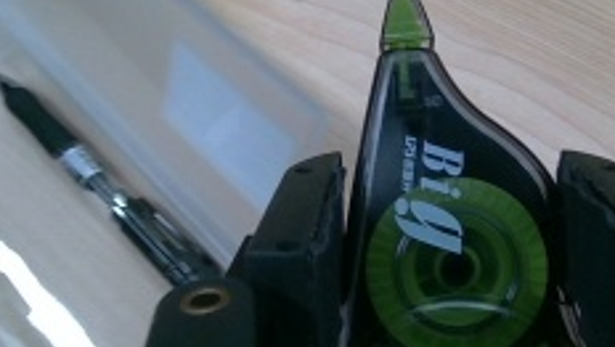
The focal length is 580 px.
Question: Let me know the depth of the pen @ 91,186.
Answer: 9.2 inches

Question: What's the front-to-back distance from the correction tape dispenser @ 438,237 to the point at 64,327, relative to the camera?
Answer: 5.4 inches

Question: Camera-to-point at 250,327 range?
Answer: 2.5 inches

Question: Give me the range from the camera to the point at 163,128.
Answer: 9.7 inches

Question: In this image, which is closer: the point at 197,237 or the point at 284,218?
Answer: The point at 284,218

